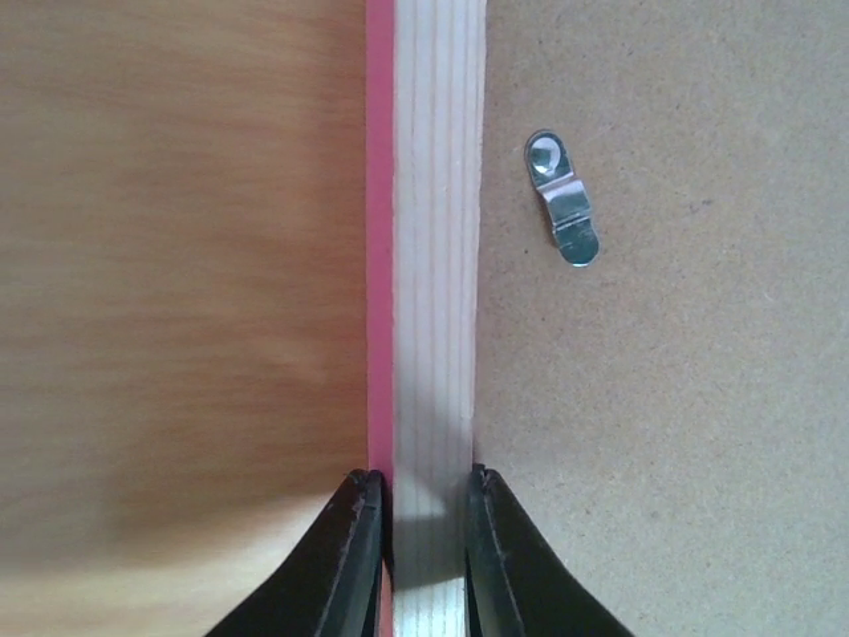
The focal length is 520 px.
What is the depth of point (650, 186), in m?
0.11
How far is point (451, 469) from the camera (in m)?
0.08
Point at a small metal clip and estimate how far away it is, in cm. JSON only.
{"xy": [561, 189], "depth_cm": 10.6}
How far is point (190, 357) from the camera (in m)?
0.09
